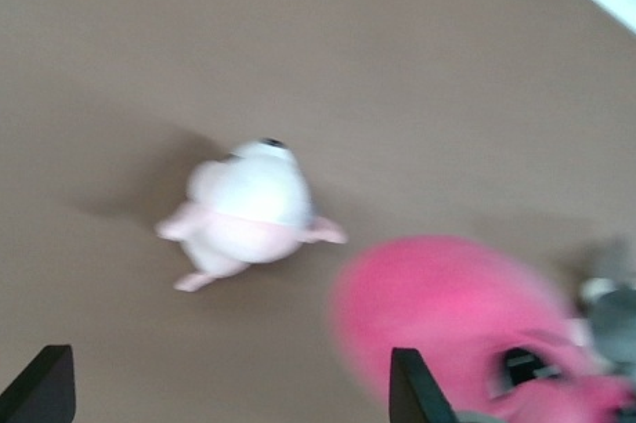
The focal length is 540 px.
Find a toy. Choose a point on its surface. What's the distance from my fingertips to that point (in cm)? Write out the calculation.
Where the fingertips would meet: at (232, 378), depth ≈ 16.4 cm
Toy: at (248, 214), depth ≈ 44.8 cm
Ahead = object depth - fingertip depth = 44.8 - 16.4 = 28.4 cm
Right of the fingertips ≈ -0.4 cm
Down from the fingertips ≈ -3.0 cm
Distance = √(ahead² + right² + down²) = √(28.4² + (-0.4)² + (-3.0)²) = 28.6 cm
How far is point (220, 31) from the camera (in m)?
0.587
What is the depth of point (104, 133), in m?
0.560
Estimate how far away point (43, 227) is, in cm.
55.1
